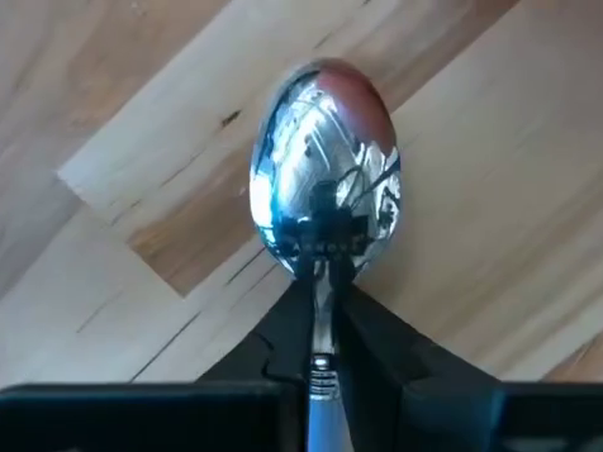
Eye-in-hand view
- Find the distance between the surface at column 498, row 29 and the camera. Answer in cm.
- 10.0 cm.
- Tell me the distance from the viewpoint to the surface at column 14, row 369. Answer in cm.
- 11.0 cm.
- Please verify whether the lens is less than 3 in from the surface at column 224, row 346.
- No.
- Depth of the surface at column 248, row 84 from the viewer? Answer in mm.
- 98 mm.
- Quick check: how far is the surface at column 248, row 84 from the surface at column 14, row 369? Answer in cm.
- 10.0 cm.
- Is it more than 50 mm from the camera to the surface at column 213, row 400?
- No.
